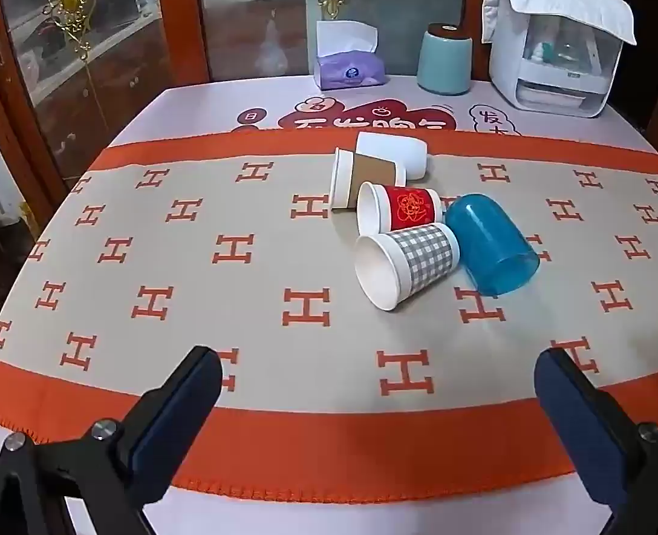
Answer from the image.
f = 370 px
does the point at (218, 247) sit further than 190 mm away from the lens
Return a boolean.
true
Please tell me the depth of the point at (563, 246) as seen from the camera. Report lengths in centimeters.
approximately 39.4 cm
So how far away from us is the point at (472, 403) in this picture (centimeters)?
approximately 28.8 cm
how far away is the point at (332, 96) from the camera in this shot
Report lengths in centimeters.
approximately 67.9 cm
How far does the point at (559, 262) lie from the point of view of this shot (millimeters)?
approximately 379 mm
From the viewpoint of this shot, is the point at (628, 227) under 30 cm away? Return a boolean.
false
